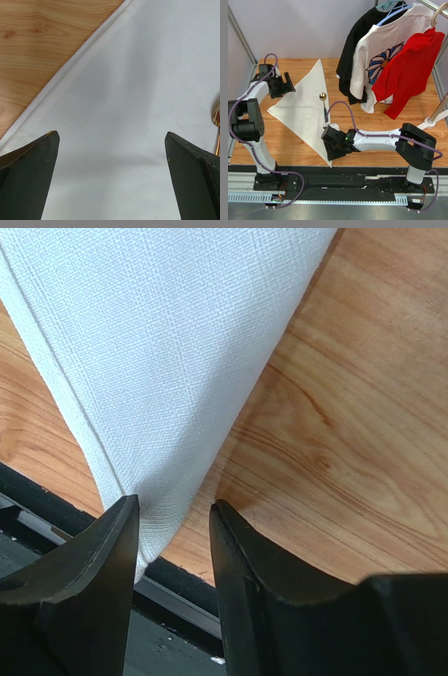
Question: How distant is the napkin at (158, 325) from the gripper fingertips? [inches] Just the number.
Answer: 2.5

